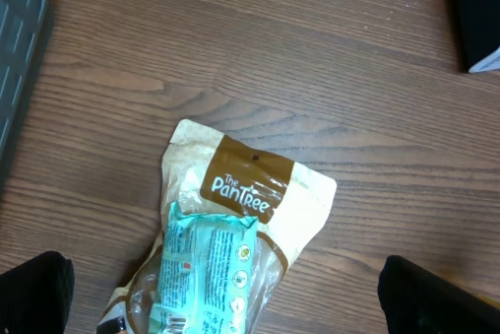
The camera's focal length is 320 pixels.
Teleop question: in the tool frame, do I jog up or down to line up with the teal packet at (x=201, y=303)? In the tool frame, pointing straight at the teal packet at (x=201, y=303) requires the gripper to move down.
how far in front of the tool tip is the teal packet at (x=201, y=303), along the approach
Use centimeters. Only counting the approach direction, the teal packet at (x=201, y=303) is forward of the fingertip plane by 10.0 centimeters.
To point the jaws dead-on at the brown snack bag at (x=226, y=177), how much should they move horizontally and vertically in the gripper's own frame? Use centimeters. In the end effector's frame, pointing the fingers straight at the brown snack bag at (x=226, y=177) calls for a shift of 0.5 centimeters to the right and 6.2 centimeters down.
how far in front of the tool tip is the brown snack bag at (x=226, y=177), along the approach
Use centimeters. Only counting the approach direction, the brown snack bag at (x=226, y=177) is forward of the fingertip plane by 16.6 centimeters.
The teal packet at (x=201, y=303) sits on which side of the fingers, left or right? With respect to the fingers, the teal packet at (x=201, y=303) is located on the left.
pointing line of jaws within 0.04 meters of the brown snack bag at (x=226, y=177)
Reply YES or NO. NO
